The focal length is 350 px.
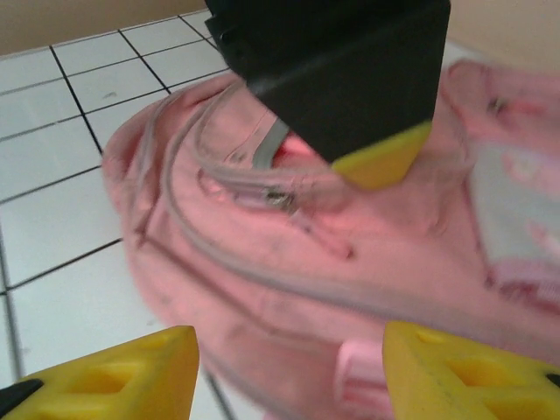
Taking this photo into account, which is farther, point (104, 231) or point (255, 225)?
point (104, 231)

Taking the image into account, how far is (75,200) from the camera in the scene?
30.7 cm

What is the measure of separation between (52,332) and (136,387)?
0.22m

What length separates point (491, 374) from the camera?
6.9 centimetres

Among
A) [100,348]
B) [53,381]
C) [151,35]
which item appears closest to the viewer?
[53,381]

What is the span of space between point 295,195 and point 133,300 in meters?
0.16

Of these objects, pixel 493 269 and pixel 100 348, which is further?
pixel 100 348

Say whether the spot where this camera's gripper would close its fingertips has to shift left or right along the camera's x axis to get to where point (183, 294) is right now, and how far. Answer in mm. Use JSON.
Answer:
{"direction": "left", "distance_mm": 53}

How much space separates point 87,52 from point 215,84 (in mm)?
320

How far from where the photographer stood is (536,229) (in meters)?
0.16

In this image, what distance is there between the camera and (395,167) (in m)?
0.13

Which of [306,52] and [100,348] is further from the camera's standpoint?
[100,348]

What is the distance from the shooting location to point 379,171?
0.12m

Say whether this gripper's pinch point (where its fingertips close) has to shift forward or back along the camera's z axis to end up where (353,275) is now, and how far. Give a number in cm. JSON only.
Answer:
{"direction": "forward", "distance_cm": 5.8}

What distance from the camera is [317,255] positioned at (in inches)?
6.27

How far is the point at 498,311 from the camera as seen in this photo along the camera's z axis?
0.446 ft

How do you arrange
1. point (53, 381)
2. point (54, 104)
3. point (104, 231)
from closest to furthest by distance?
point (53, 381), point (104, 231), point (54, 104)

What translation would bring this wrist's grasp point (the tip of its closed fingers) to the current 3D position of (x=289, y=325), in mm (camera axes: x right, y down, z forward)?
(2, 18, 69)

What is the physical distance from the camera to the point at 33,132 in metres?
0.37

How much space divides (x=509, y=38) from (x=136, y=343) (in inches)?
23.05

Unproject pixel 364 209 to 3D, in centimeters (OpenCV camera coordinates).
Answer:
(3.9, -0.2, 16.0)

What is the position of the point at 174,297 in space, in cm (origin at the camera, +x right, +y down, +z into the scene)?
(-5.6, 4.4, 18.2)

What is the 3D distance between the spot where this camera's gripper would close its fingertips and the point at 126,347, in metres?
0.04

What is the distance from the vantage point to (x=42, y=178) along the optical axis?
325 millimetres

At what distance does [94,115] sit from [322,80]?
1.238ft

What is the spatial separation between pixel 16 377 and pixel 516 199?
0.31m

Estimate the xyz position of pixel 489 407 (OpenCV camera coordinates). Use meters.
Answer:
(0.034, 0.032, 0.056)
